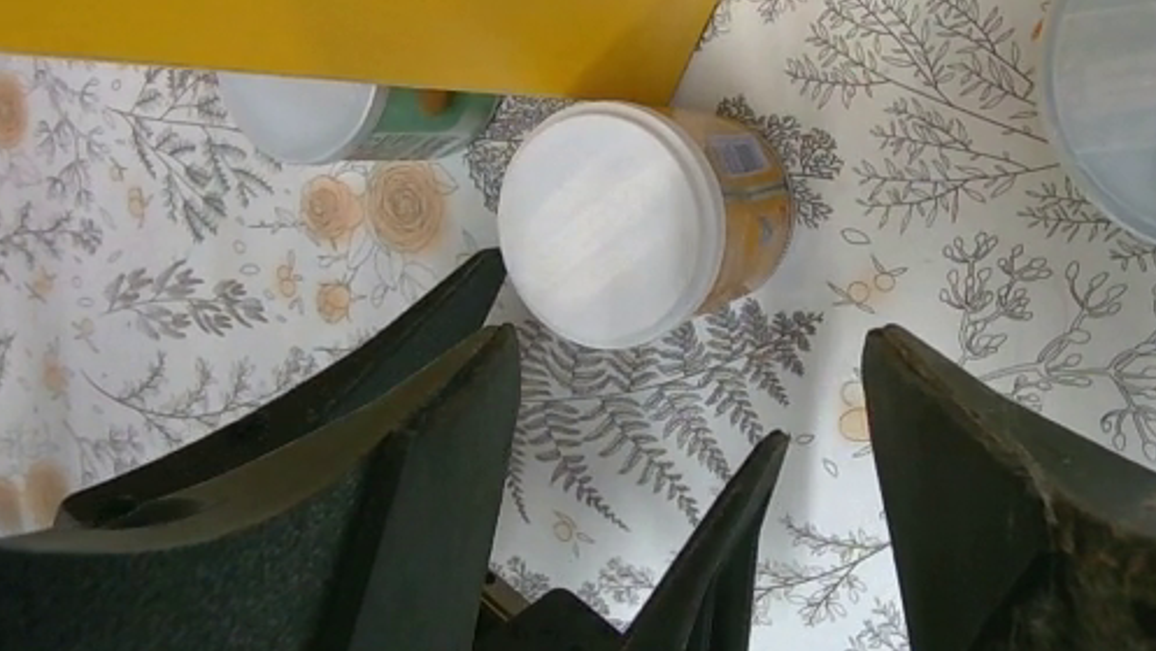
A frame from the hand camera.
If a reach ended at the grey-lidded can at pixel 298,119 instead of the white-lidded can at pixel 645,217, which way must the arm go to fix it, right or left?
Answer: Right.
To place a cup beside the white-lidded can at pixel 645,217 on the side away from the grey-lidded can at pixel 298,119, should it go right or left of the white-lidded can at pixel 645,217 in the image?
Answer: Right.
